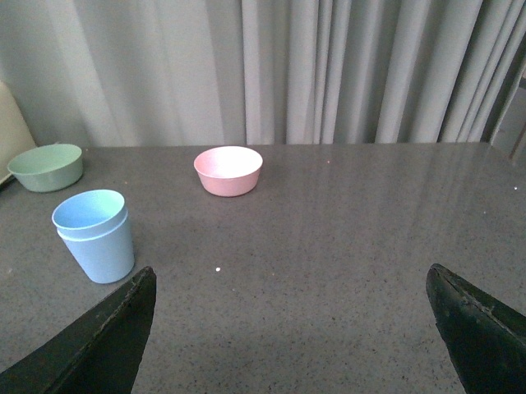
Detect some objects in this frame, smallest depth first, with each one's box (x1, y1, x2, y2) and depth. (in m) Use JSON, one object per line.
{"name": "light blue cup", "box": [52, 190, 134, 283], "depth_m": 0.350}
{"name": "pink bowl", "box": [194, 146, 263, 197], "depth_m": 0.631}
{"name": "green bowl", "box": [7, 144, 83, 192], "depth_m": 0.636}
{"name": "grey curtain", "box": [0, 0, 526, 146], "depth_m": 0.650}

